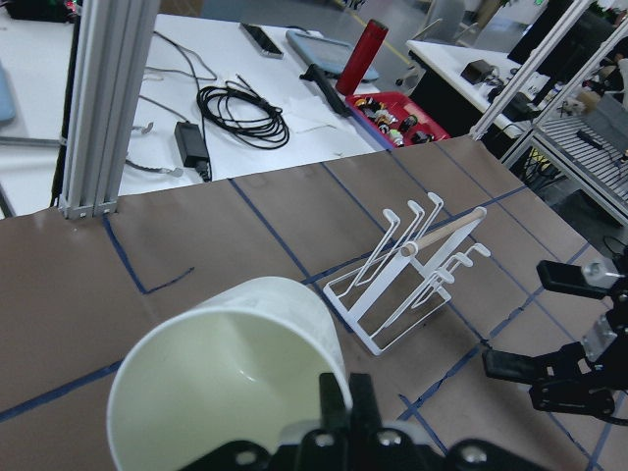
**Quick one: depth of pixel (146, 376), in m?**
0.168 metres

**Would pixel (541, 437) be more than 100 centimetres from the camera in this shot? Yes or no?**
No

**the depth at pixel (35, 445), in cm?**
41.8 centimetres

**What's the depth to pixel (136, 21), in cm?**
44.5 centimetres

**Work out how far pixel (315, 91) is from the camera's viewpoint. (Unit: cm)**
134.3 centimetres

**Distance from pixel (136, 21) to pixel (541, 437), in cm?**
78.5 centimetres

